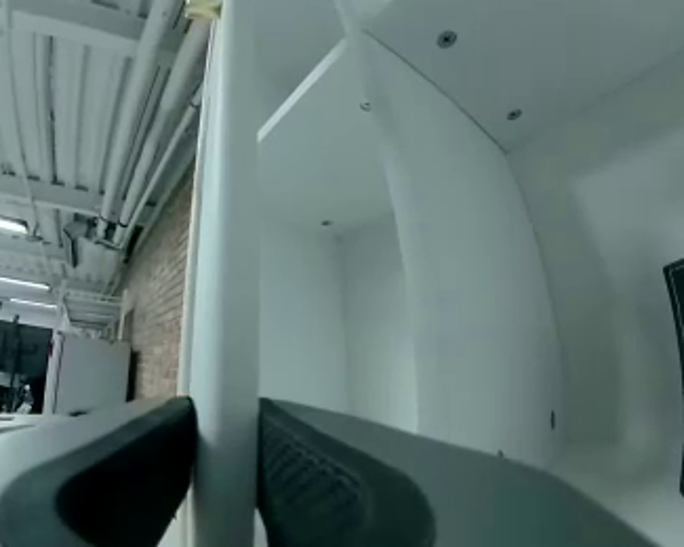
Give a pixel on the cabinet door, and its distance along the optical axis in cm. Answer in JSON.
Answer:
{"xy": [224, 245], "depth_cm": 10.0}

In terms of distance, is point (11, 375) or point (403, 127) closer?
point (403, 127)

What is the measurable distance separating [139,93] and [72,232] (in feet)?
7.88

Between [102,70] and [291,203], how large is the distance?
1742mm

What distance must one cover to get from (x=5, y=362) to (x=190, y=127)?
3.70 meters

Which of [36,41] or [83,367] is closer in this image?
[36,41]

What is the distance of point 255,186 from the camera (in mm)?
107

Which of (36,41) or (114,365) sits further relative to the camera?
(114,365)

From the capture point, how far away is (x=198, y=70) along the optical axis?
1064mm

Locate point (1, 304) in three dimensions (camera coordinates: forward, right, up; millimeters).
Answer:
(3144, -5266, -634)

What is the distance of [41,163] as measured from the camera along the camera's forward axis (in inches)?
66.22

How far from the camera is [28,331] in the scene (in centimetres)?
253.0

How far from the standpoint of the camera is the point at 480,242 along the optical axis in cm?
22.7

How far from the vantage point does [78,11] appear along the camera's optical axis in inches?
30.80

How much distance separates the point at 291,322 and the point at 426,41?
1.128 feet

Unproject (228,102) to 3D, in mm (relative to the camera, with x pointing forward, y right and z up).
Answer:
(109, -41, 68)

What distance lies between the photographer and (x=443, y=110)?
24.5 centimetres

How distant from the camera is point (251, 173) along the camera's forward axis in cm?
10.7
